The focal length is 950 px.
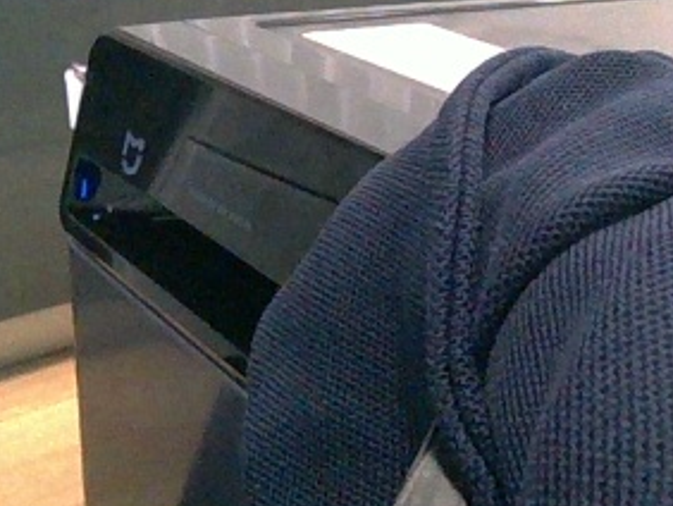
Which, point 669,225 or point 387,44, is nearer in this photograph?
point 669,225

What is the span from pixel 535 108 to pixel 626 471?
0.207ft

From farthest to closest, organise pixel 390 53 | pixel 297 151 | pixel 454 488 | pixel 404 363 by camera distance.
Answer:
pixel 390 53
pixel 297 151
pixel 404 363
pixel 454 488

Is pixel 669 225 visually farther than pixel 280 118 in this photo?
No

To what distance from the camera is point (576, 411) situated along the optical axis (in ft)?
0.223

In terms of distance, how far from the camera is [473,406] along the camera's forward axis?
0.260 ft

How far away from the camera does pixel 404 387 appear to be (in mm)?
102

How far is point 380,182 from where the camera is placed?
0.379ft

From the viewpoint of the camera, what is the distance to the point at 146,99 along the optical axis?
0.376 metres

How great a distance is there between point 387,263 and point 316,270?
0.012 m

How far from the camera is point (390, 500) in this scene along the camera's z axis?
10.0cm

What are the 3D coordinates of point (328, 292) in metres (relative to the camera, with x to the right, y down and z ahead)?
(-0.001, 0.005, 0.117)

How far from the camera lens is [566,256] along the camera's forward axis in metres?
0.082

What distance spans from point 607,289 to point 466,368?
15mm

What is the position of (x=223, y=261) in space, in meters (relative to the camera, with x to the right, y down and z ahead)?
(-0.040, 0.003, 0.345)

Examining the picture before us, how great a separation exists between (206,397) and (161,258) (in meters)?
0.056

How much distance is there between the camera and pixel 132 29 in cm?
39.9

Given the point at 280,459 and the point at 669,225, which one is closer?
the point at 669,225

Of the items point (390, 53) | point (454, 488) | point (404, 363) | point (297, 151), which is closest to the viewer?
point (454, 488)

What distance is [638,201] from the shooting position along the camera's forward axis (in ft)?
0.277

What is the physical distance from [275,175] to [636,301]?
0.250 m

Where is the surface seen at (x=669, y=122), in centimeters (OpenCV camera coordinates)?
(3.7, -1.5, 10.3)

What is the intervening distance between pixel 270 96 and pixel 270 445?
0.731 ft
